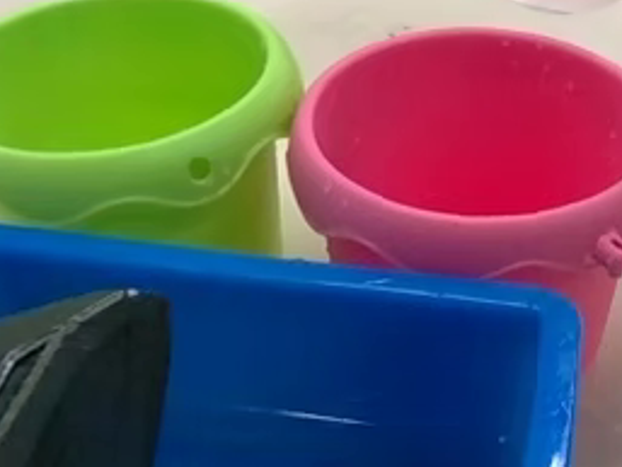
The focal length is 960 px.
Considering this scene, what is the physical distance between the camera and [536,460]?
197mm

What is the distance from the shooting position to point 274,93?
0.305 metres

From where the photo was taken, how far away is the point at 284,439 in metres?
0.276

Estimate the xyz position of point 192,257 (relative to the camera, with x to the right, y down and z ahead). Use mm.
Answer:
(-31, 7, 263)

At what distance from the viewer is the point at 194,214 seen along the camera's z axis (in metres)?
0.292

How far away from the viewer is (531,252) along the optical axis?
248 mm

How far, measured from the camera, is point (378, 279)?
249 millimetres

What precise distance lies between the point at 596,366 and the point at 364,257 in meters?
0.111

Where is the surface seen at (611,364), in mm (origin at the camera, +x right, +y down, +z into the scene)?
(105, 46, 325)

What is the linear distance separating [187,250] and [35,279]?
4.4 centimetres

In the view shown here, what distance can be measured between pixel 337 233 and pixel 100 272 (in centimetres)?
6.4

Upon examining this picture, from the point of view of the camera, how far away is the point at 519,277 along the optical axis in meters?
0.251

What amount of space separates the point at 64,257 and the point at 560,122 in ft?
0.550

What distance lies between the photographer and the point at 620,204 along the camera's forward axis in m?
0.253

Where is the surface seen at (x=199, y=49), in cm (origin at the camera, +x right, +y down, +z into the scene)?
(-4.0, -6.8, 36.6)

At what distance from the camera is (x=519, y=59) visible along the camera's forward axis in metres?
0.327

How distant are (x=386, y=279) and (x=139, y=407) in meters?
0.165

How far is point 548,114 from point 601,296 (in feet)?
0.276
